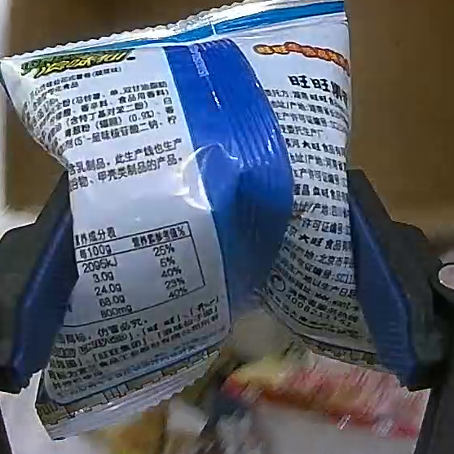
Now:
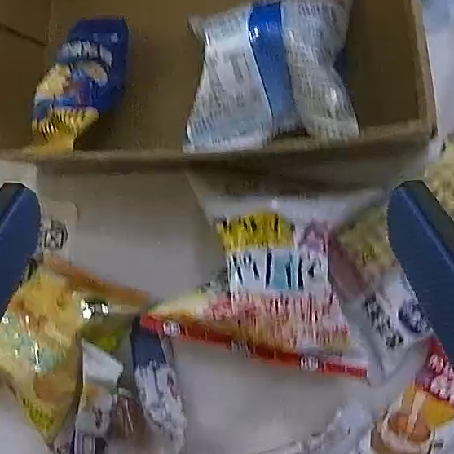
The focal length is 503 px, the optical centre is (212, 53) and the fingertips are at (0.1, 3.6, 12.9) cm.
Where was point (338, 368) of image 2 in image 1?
[409, 432]
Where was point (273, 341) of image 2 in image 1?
[348, 408]
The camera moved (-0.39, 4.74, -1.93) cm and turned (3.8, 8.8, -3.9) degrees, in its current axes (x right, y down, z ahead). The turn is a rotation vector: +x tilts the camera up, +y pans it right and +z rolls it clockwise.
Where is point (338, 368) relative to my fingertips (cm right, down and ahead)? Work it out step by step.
Same point in image 1: (409, 432)
Lens distortion: too large to triangulate
Estimated depth ~ 18.3 cm
Right of the camera ~ 5.5 cm
Down from the camera ~ 13.7 cm
From the fingertips = (right, down, depth) - fingertips = (5.5, 13.7, 18.3) - (0.1, 3.6, 12.9) = (5.4, 10.1, 5.4) cm
Between the fingers? no
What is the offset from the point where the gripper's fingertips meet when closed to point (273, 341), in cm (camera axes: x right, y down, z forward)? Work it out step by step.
Same point in image 1: (348, 408)
Lens distortion: too large to triangulate
Estimated depth ~ 18.6 cm
Right of the camera ~ 2.6 cm
Down from the camera ~ 12.2 cm
From the fingertips = (right, down, depth) - fingertips = (2.6, 12.2, 18.6) - (0.1, 3.6, 12.9) = (2.5, 8.6, 5.7) cm
Between the fingers? no
